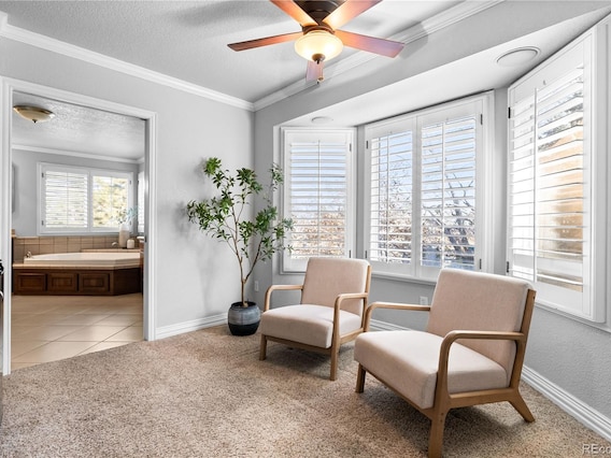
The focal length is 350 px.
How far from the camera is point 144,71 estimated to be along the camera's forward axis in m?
3.39

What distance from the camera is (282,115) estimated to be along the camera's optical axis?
401 cm

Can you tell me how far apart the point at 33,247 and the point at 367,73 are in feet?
21.3

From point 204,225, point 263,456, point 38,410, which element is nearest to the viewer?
point 263,456

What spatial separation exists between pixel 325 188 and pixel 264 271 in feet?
4.09

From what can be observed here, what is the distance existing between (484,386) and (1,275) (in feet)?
9.33

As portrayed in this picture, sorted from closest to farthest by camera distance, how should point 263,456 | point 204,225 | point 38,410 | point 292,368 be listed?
point 263,456, point 38,410, point 292,368, point 204,225

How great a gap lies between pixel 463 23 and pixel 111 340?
4069 mm

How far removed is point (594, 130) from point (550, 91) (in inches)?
19.4

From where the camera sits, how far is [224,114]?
4.08 meters

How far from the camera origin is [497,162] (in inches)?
114

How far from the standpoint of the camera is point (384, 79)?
115 inches

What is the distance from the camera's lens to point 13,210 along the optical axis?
247 inches

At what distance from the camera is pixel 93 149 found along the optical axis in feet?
22.2

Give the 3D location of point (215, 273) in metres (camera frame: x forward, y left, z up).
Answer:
(4.00, 1.02, -0.51)

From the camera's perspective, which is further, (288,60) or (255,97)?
(255,97)

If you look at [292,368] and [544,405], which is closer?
[544,405]

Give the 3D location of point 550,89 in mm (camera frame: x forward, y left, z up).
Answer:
(2281, -1599, 910)

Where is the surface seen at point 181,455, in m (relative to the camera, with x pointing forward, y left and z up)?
(1.73, 0.61, -1.12)

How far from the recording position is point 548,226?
2.28 meters

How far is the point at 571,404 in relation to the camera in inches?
82.6

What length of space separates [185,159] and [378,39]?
235cm
